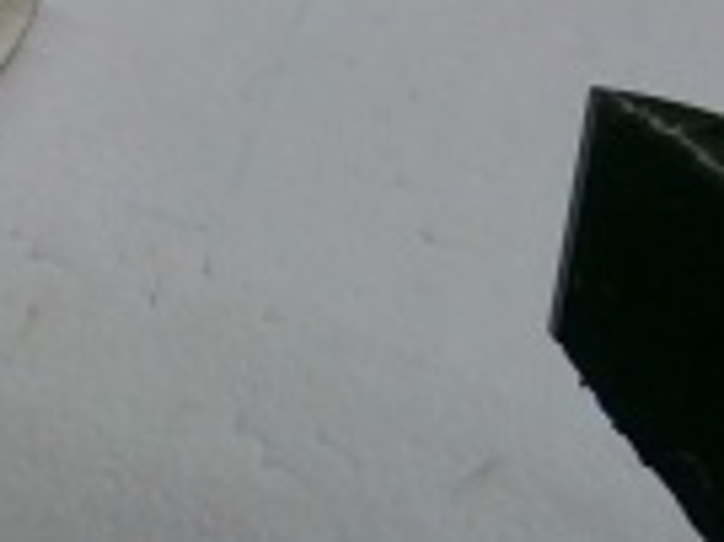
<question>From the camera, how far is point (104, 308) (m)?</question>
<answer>0.180</answer>
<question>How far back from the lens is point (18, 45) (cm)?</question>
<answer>20.7</answer>
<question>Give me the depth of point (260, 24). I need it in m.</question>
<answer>0.224</answer>
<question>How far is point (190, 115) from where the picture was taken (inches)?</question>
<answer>8.1</answer>
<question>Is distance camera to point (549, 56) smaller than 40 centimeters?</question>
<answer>Yes</answer>
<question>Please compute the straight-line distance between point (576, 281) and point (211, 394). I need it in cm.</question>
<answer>7.4</answer>
